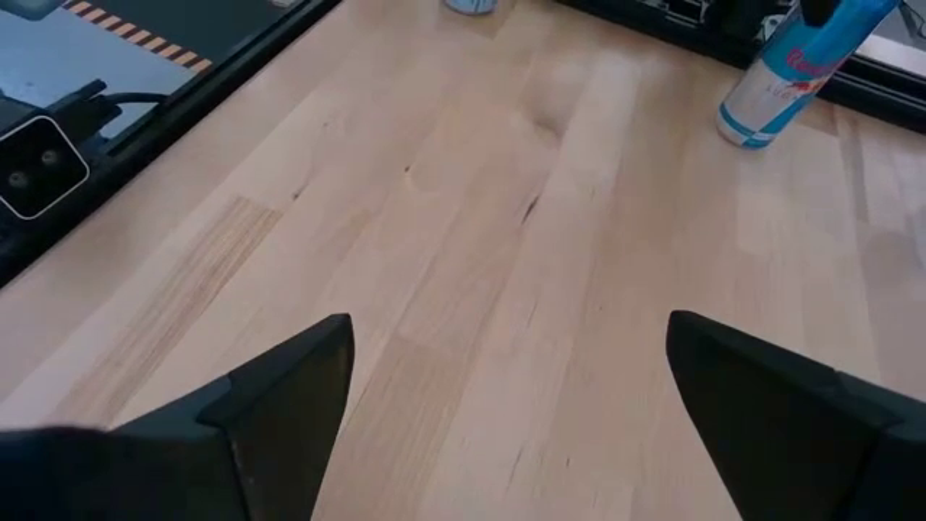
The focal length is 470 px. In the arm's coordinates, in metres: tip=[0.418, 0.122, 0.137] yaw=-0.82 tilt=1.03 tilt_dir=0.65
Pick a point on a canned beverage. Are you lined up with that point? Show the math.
Canned beverage: pixel (828, 26)
Where the gripper would land, going straight down: (437, 479)
Offset right in the picture ≈ 0.250 m
Offset up in the picture ≈ 0.274 m
Picture right, in the arm's axes = (cos(yaw), sin(yaw)) = (cos(-0.82), sin(-0.82)) = (0.682, -0.731)
Picture up, in the arm's axes = (-sin(yaw), cos(yaw)) = (0.731, 0.682)
Move = offset right · picture right + offset up · picture up = 0.250 · (0.682, -0.731) + 0.274 · (0.731, 0.682) = (0.371, 0.004) m
Goal = tip + move = (0.418, 0.122) + (0.371, 0.004) = (0.789, 0.126) m
Length of the move = √(0.371² + 0.004²) = 0.371 m
Lined up (within 0.02 m)? 0.371 ≥ 0.02, so no
